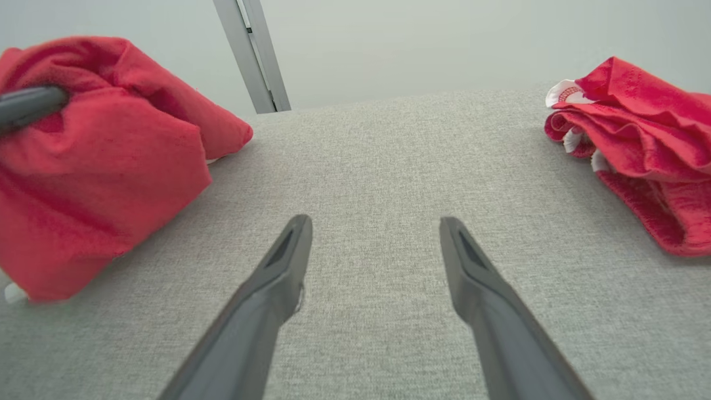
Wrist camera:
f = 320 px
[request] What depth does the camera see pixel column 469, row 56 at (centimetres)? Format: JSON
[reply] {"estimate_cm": 61.2}
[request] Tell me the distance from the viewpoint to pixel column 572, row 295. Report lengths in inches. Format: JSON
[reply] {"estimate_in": 6.0}
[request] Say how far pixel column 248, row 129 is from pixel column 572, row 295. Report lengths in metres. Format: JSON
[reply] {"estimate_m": 0.278}
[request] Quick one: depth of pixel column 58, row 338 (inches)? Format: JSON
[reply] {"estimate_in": 7.0}
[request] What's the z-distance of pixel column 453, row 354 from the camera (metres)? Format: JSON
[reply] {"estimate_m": 0.140}
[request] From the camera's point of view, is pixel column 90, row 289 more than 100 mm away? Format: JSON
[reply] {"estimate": true}
